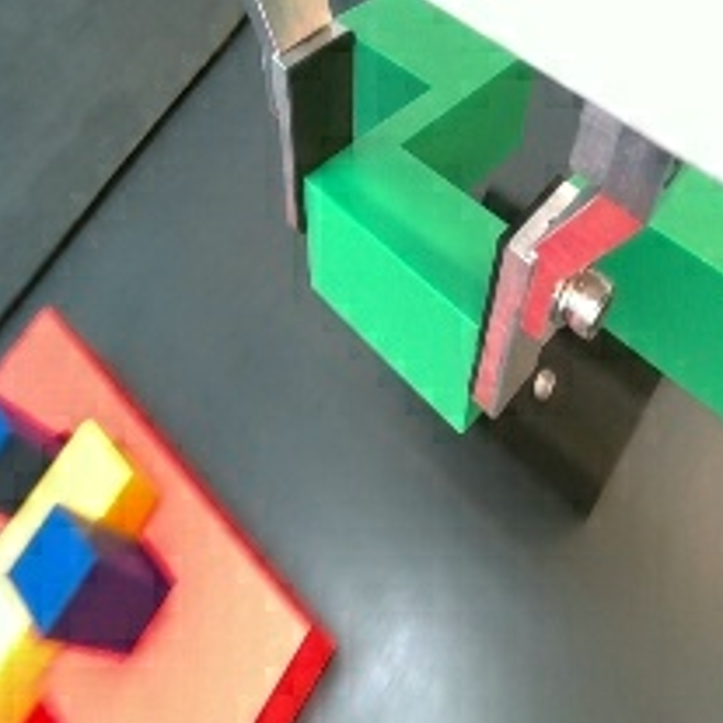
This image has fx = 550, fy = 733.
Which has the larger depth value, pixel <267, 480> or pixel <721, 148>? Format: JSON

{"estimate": "pixel <267, 480>"}

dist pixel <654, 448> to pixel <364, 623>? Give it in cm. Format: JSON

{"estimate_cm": 16.9}

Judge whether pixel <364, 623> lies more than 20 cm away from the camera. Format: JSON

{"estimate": true}

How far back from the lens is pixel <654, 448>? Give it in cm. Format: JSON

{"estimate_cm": 28.6}

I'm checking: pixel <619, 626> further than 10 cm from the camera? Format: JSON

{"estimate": true}

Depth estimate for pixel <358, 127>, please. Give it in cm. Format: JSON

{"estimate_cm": 22.8}

